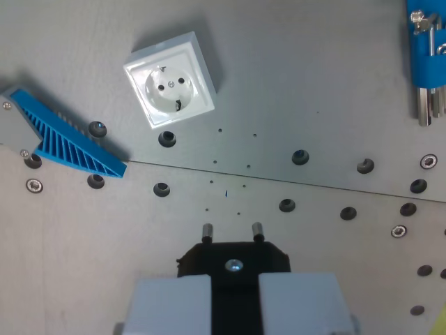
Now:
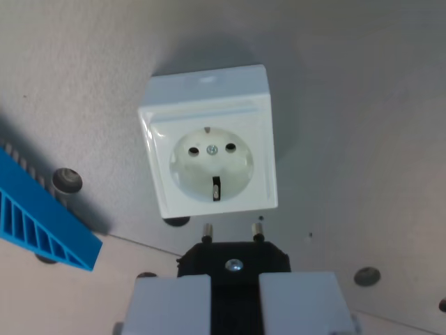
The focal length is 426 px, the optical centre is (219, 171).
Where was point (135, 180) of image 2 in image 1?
[137, 120]
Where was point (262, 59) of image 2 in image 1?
[191, 28]
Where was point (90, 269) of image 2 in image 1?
[121, 176]
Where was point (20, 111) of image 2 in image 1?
[63, 90]
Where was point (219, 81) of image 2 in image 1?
[166, 44]
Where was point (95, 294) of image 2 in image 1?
[130, 206]
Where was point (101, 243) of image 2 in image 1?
[126, 165]
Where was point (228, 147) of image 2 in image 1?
[180, 81]
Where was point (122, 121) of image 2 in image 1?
[121, 83]
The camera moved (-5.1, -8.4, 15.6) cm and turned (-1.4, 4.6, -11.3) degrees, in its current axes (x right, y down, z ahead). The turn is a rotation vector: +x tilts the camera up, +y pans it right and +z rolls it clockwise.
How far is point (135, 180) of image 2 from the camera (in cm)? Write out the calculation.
In image 1: (137, 120)
Lens distortion: small
Without the rotation = (137, 120) rotated by (1.4, -4.6, 11.3) degrees = (114, 90)
Shift in y = 90 - 180 = -90 px
Pixels from centre = 90 - 171 = -81 px
Depth = (focal length × move down - pixels from centre × move ahead) / shift = (426 × (-8.4) - (-81) × 15.6) / (-90) = (-3578.4 - (-1263.6)) / (-90) = -2314.8 / (-90) = 25.7 cm
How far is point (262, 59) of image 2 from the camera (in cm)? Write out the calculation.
In image 1: (191, 28)
Lens distortion: small
Without the rotation = (191, 28) rotated by (1.4, -4.6, 11.3) degrees = (186, 9)
Shift in x = 186 - 262 = -76 px
Pixels from centre = 186 - 219 = -33 px
Depth = (focal length × move right - pixels from centre × move ahead) / shift = (426 × (-5.1) - (-33) × 15.6) / (-76) = (-2172.6 - (-514.8)) / (-76) = -1657.8 / (-76) = 21.8 cm
